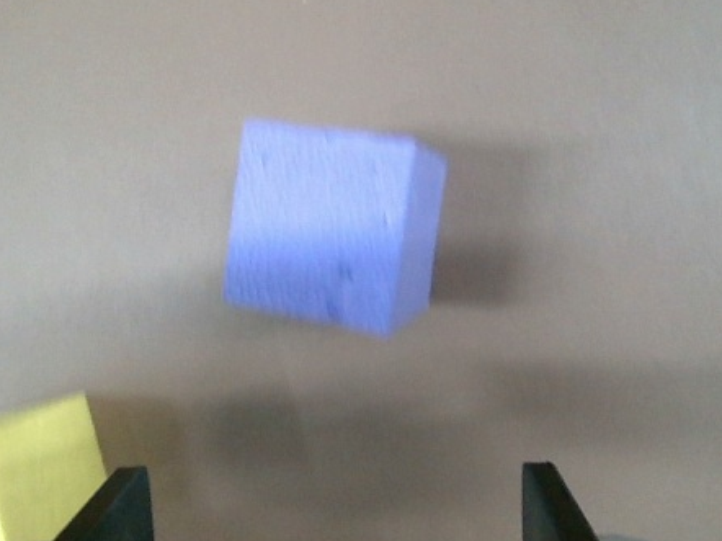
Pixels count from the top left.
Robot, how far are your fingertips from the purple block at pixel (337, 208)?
Something like 0.080 meters.

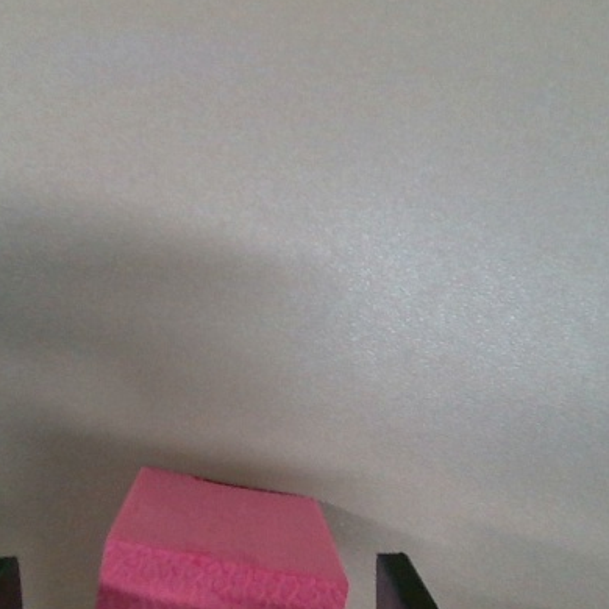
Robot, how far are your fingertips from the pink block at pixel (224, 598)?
Something like 0.022 meters.

